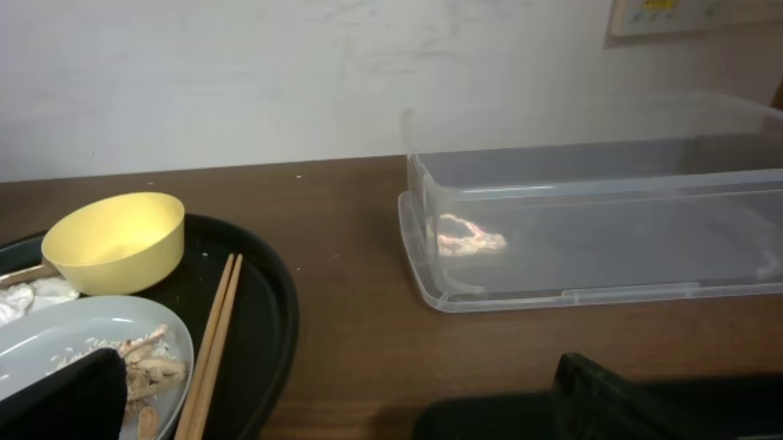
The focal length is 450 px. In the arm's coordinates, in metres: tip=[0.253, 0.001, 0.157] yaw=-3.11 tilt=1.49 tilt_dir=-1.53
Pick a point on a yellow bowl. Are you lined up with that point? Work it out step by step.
Yellow bowl: at (114, 245)
Going straight down, the gripper lands: below the image
Error right in the image ≈ -0.232 m
Error up in the image ≈ 0.297 m
Image right, in the arm's axes = (cos(yaw), sin(yaw)) = (cos(-3.11), sin(-3.11)) = (-1.000, -0.032)
Image up, in the arm's axes = (-sin(yaw), cos(yaw)) = (0.032, -1.000)
Move = error right * image right + error up * image up = -0.232 * (-1.000, -0.032) + 0.297 * (0.032, -1.000) = (0.242, -0.290) m
Goal = tip + move = (0.253, 0.001) + (0.242, -0.290) = (0.495, -0.289) m
Length of the move = sqrt(0.242^2 + (-0.290)^2) = 0.378 m
Lined up (within 0.02 m)? 0.378 >= 0.02, so no
